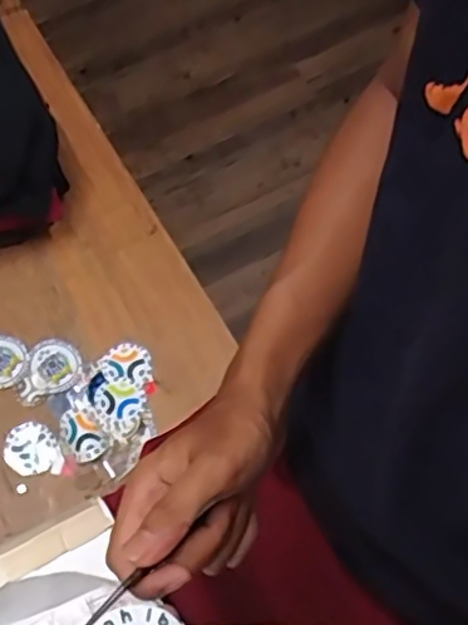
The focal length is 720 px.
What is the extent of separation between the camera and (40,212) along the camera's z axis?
2.659ft

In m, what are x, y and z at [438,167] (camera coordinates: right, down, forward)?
(0.103, -0.072, 0.379)

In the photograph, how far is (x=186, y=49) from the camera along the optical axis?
2.031 metres

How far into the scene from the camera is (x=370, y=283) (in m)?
0.446

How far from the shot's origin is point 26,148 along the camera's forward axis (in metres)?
0.774

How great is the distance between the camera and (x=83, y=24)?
6.569ft

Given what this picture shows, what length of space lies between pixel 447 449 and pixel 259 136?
159.5cm

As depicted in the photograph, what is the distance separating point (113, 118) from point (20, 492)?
1356 mm

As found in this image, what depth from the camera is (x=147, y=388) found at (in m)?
0.775

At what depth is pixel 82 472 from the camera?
2.384ft

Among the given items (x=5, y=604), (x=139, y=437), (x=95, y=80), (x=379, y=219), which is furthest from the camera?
(x=95, y=80)

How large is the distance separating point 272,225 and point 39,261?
102.6 cm

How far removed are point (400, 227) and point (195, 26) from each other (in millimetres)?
1823

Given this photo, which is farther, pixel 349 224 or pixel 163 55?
pixel 163 55

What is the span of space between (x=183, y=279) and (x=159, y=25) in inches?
56.11

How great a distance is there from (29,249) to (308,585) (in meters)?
0.484

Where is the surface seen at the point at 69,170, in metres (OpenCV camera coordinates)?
(-0.200, -0.171, 0.889)

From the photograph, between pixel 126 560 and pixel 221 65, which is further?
pixel 221 65

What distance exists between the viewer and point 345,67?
199.6cm

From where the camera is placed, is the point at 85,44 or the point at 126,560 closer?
the point at 126,560

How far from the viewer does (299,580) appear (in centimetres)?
72.0

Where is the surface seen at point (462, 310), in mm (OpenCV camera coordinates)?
(113, 0, 365)

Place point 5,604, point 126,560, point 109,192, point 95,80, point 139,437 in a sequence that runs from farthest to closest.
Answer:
1. point 95,80
2. point 109,192
3. point 139,437
4. point 5,604
5. point 126,560
